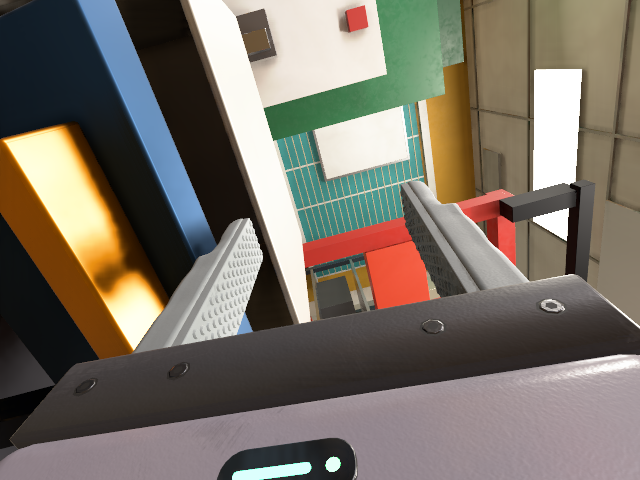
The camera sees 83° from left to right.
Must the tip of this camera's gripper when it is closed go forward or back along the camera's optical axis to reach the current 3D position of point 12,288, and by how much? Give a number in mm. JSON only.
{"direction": "forward", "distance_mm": 33}

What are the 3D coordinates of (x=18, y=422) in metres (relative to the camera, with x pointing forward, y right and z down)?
(0.298, -0.247, 0.149)

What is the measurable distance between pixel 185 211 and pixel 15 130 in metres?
0.080

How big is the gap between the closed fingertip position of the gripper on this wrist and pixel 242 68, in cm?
24.7

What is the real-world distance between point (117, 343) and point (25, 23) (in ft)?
0.418

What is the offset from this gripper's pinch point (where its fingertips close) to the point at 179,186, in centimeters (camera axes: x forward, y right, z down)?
(-2.4, -6.6, -1.5)

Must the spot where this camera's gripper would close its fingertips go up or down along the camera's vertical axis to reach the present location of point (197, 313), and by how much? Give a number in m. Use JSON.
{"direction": "down", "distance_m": 0.032}

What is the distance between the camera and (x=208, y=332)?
116 mm

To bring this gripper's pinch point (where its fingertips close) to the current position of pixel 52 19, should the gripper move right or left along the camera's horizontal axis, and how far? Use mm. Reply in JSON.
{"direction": "left", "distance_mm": 98}

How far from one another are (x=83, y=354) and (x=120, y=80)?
18.2 cm

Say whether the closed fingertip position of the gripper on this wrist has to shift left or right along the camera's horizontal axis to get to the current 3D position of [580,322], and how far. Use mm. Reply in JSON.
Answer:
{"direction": "right", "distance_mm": 39}

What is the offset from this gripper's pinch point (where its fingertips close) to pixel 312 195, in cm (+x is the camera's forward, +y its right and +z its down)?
(477.0, -10.6, -59.7)

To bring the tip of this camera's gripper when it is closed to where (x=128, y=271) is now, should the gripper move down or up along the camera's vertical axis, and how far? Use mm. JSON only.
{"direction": "down", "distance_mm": 23}

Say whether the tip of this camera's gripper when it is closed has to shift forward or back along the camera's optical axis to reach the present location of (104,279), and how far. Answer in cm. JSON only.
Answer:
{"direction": "back", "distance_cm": 3.6}

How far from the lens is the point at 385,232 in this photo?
1554 millimetres

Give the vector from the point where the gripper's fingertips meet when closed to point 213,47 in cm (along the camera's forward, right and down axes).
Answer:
(3.9, -7.0, -11.0)

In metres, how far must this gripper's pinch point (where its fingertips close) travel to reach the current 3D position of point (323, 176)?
4.749

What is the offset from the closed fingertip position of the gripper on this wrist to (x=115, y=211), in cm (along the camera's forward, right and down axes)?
(-2.8, -9.3, -0.3)

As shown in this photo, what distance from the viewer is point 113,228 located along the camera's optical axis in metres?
0.156

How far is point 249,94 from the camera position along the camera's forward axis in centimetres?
35.8
